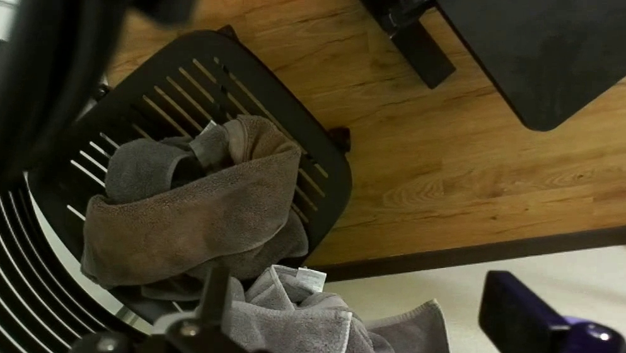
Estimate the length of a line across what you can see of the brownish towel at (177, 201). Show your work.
Physical size ≈ 33.5 cm
Opposite edges: (88, 207), (292, 194)
Size in the image = √((292 − 88)² + (207 − 194)²) = 204 px
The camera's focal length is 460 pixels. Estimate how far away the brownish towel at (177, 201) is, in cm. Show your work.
Distance from the camera = focal length × physical size / size in the image = 460 × 33.5 / 204 = 75.5 cm
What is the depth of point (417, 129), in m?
1.236
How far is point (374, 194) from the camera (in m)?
1.308
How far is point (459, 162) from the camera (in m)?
1.248
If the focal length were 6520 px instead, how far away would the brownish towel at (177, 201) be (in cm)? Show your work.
Distance from the camera = focal length × physical size / size in the image = 6520 × 33.5 / 204 = 1070.7 cm
